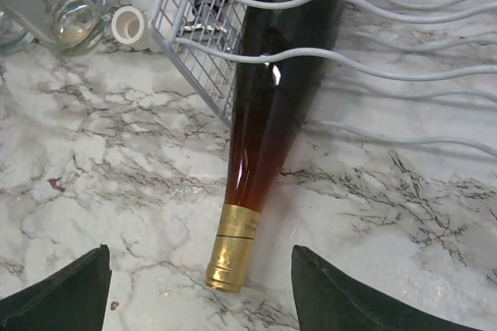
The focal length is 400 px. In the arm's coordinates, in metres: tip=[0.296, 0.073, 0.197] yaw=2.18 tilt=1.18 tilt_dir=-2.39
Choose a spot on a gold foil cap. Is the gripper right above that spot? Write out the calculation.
Gold foil cap: at (226, 275)
Going straight down, the gripper lands at: (284, 290)
Error right in the picture: about -0.034 m
Error up in the picture: about 0.009 m
Picture right, in the arm's axes = (cos(yaw), sin(yaw)) = (cos(2.18), sin(2.18)) = (-0.572, 0.820)
Picture up, in the arm's axes = (-sin(yaw), cos(yaw)) = (-0.820, -0.572)
Move = error right * picture right + error up * picture up = -0.034 * (-0.572, 0.820) + 0.009 * (-0.820, -0.572) = (0.012, -0.033) m
New position = tip + move = (0.296, 0.073) + (0.012, -0.033) = (0.308, 0.040) m
Length of the move = sqrt(0.012^2 + (-0.033)^2) = 0.035 m
Lined up (within 0.02 m)? 0.035 >= 0.02, so no
